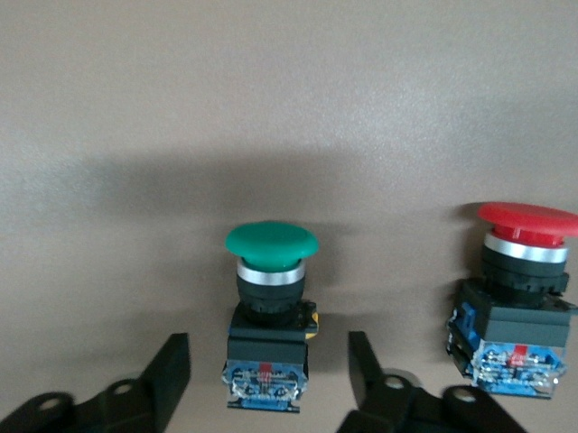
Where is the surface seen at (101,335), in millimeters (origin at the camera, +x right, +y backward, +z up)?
(-97, -177, -60)

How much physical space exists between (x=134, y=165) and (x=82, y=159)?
25mm

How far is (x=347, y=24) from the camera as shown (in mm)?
147

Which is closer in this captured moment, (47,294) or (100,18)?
(100,18)

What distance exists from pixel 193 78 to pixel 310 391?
6.37 inches

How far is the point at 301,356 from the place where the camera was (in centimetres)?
14.5

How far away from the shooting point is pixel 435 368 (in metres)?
0.173

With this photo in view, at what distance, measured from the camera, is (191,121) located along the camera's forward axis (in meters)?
0.157

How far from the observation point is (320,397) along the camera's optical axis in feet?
0.589

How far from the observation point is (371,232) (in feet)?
0.534

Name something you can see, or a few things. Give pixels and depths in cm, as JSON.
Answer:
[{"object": "green button", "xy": [271, 312], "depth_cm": 14.4}, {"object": "red-capped button", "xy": [518, 289], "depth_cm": 13.8}]

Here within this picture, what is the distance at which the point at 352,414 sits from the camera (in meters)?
0.088

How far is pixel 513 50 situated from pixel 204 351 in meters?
0.198

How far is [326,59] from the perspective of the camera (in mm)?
150

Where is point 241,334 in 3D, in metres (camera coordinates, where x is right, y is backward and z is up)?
(-0.021, -0.147, -0.049)

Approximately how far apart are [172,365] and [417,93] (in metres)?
0.150

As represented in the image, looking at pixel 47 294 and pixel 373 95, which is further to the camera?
pixel 47 294
